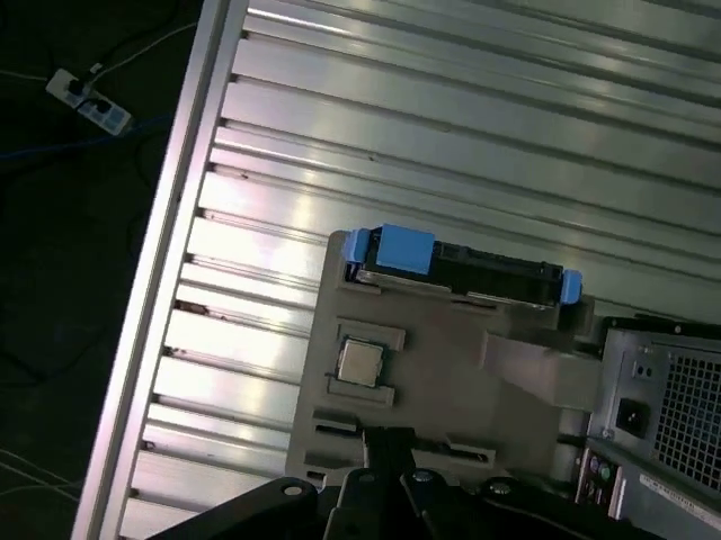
Operator: Is the holder at pixel 451,372 at a shallower depth than the spot at pixel 95,246?
Robot: yes
Operator: Is the small square silver chip at pixel 358,360 at a shallower depth than the disk at pixel 473,271?
Robot: no
Operator: Is the ribbed metal table at pixel 451,113 at a shallower depth than the spot at pixel 100,64?
Robot: yes
Operator: Is the spot at pixel 441,425 at a shallower depth than the spot at pixel 121,19?
Robot: yes
Operator: Is the spot at pixel 205,368 at a shallower depth than the spot at pixel 76,135?
Robot: yes
Operator: Distance of the spot at pixel 546,465 from the lens?
Robot: 36.7 cm
Operator: How far apart are the disk at pixel 473,271 and the small square silver chip at pixel 358,360 in real space, point to point?
Robot: 15.8 cm
Operator: How far do you reckon the holder at pixel 451,372 is from the ribbed metal table at pixel 451,113?
Robot: 22.1 cm
